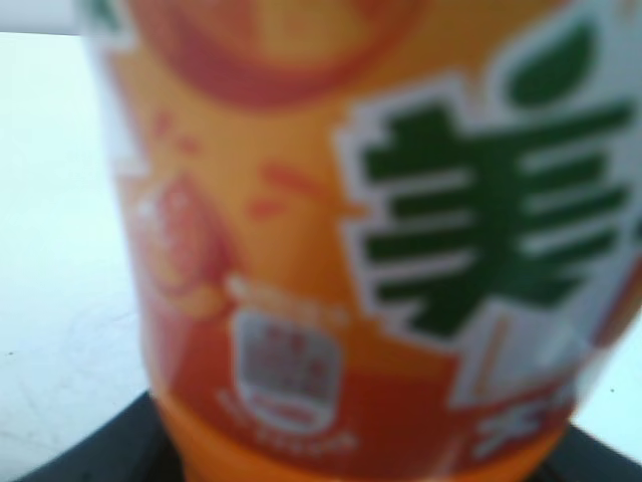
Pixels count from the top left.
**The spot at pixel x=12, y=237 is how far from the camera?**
That's 254 mm.

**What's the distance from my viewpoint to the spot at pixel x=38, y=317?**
About 210 mm from the camera.

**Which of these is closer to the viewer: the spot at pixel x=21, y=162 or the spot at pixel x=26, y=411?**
The spot at pixel x=26, y=411, it seems.

